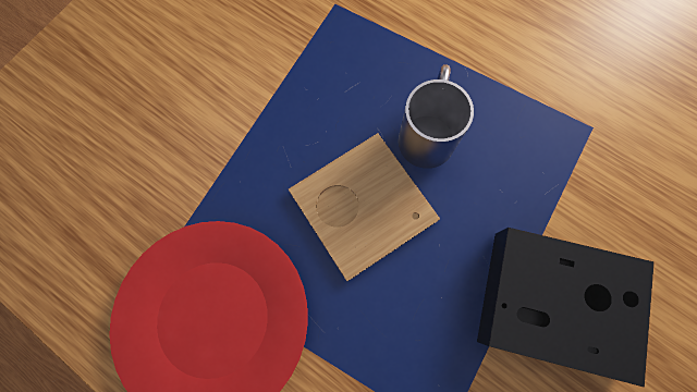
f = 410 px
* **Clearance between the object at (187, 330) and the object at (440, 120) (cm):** 18
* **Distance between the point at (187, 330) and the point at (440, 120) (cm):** 38
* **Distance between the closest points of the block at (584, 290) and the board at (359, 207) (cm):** 7
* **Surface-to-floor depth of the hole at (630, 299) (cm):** 2
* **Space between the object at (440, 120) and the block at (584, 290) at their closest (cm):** 10
